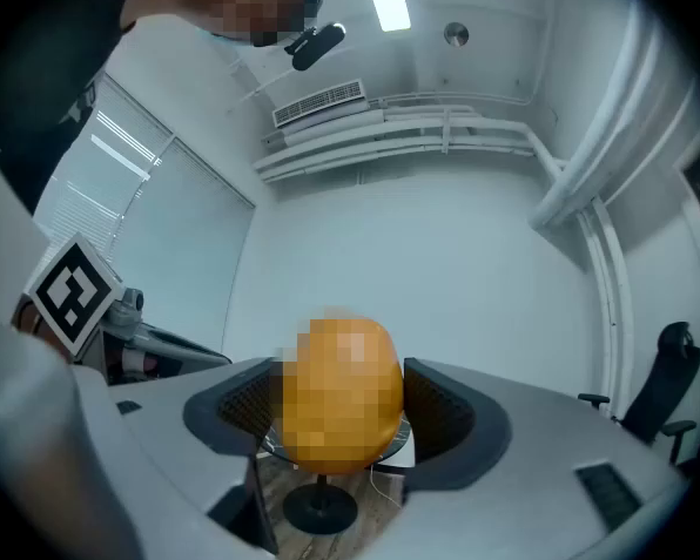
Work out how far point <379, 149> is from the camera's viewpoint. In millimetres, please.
Roughly 1435 mm.
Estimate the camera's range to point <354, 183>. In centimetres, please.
Roughly 182.6 cm.
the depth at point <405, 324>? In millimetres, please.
Roughly 1292 mm.
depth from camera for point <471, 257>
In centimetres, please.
Roughly 126.2 cm.
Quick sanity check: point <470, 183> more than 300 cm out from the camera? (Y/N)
N.
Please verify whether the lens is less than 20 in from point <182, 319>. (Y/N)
N.
